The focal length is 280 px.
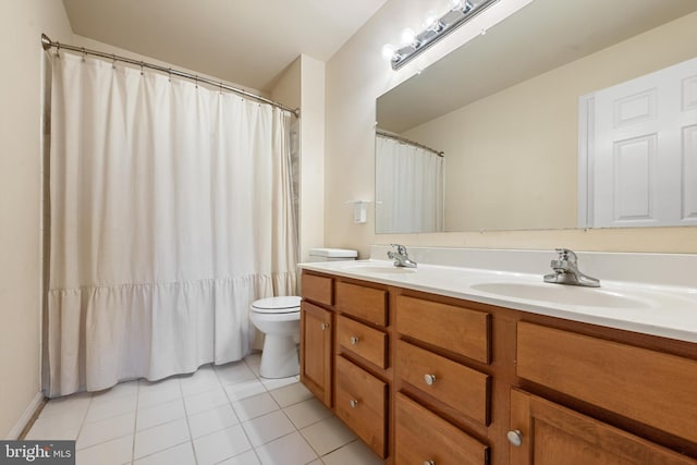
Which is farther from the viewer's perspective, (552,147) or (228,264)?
(228,264)

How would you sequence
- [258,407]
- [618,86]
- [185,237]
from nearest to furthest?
[618,86]
[258,407]
[185,237]

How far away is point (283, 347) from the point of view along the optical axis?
72.4 inches

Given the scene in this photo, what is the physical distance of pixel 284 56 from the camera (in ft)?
7.44

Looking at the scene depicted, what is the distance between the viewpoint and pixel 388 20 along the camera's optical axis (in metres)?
1.75

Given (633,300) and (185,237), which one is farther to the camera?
(185,237)

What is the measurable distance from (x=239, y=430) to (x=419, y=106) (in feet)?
6.26

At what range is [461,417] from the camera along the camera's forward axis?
0.75m

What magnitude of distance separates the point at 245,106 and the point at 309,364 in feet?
6.15

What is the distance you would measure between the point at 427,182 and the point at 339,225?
0.87 m

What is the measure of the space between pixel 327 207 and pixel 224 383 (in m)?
1.44

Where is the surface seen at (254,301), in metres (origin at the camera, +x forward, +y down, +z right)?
(2.08, 0.52, -0.71)

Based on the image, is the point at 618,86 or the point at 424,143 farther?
the point at 424,143

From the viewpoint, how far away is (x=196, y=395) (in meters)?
1.61

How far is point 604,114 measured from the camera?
914 millimetres

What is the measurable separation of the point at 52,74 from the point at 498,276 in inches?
99.7

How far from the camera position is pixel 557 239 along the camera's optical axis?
1024mm

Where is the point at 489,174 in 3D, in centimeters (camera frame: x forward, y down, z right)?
(124, -26, 64)

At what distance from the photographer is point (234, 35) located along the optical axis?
202 centimetres

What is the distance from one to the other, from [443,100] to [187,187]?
1.69 meters

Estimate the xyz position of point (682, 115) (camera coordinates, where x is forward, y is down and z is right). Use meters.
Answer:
(0.80, -0.34, 0.96)

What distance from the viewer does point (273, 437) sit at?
126 centimetres

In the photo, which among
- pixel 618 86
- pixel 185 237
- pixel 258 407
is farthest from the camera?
pixel 185 237
